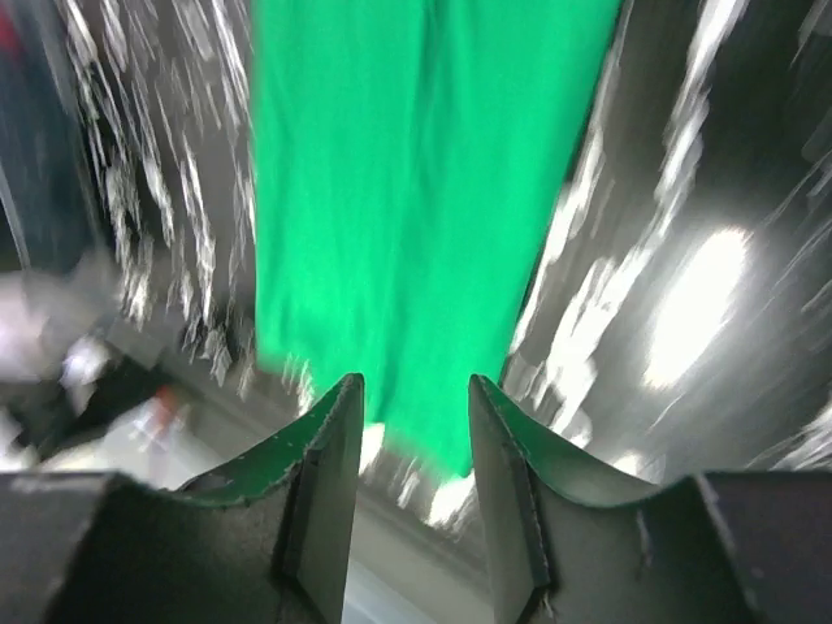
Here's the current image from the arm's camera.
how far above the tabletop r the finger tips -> 14.0 cm.
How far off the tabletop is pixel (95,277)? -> 2.2 cm.
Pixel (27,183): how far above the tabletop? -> 5.9 cm.
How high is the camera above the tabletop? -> 23.9 cm.
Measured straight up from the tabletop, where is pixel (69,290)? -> 5.2 cm.
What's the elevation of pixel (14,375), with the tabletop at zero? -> 12.7 cm.
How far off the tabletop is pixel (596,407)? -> 0.0 cm.
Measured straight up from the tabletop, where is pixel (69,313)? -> 5.8 cm.
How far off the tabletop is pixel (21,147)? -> 5.2 cm.
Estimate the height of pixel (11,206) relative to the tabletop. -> 7.8 cm.
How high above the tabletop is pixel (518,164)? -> 0.0 cm.
